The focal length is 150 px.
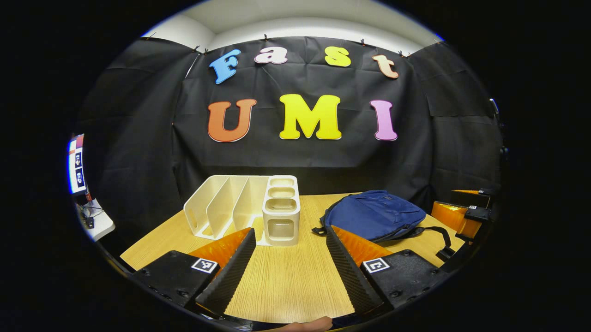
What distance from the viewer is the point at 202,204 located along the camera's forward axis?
436 mm

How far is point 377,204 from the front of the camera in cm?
52.6

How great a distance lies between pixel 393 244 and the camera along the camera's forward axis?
0.347m

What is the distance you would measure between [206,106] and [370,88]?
1.040m

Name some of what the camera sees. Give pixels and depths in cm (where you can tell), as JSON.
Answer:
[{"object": "light wooden table", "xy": [286, 286]}, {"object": "bag", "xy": [376, 214], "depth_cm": 45.6}]

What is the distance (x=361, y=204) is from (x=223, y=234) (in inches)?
20.70

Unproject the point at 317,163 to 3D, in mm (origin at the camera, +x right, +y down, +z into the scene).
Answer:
(134, -33, 818)

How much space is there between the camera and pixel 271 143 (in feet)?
2.570

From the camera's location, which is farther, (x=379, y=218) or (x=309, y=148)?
(x=309, y=148)

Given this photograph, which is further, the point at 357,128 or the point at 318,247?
the point at 357,128

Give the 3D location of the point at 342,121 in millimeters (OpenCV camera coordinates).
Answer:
(285, -316, 788)

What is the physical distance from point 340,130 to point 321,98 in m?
0.243

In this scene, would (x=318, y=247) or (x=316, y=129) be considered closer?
(x=318, y=247)

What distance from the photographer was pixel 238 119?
74.9cm

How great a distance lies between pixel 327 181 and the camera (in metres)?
0.849

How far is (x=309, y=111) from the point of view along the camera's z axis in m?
0.769

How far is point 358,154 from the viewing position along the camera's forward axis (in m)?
0.814

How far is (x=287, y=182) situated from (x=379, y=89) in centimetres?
89.3
